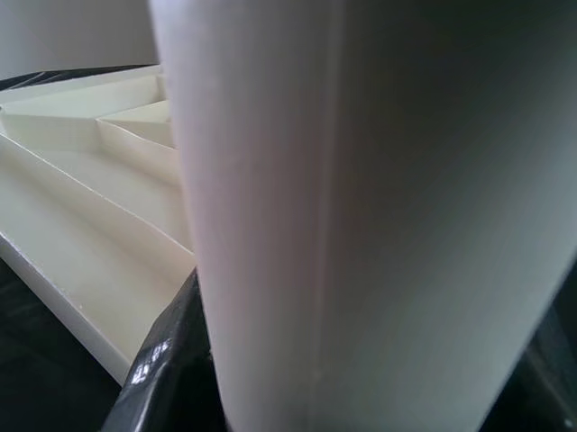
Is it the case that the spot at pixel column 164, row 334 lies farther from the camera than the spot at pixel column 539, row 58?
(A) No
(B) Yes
B
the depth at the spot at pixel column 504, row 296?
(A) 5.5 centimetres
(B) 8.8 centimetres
A
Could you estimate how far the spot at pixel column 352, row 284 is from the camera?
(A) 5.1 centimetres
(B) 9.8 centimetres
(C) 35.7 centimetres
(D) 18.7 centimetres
A
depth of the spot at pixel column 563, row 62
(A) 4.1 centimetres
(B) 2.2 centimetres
A
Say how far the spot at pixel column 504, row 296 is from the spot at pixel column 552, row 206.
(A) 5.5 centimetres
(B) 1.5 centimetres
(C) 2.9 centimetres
B
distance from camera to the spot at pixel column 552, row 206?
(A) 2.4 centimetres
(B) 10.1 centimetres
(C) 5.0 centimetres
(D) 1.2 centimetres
C
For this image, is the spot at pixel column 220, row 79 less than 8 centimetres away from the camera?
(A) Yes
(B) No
A
